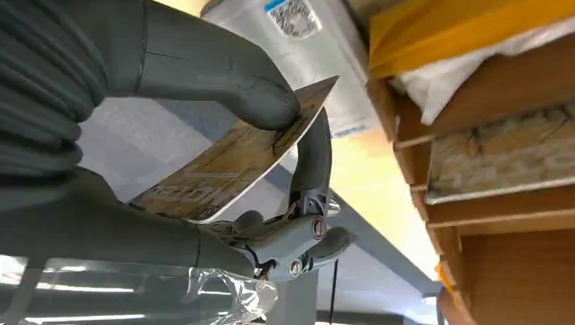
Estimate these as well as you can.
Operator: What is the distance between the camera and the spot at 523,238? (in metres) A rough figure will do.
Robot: 0.20
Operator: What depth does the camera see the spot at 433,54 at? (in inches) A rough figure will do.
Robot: 5
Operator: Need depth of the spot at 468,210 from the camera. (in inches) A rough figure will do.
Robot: 6
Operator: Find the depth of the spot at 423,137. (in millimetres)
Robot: 138
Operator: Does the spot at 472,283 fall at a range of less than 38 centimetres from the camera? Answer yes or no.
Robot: Yes.
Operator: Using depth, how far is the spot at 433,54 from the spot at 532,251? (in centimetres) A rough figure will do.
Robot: 15
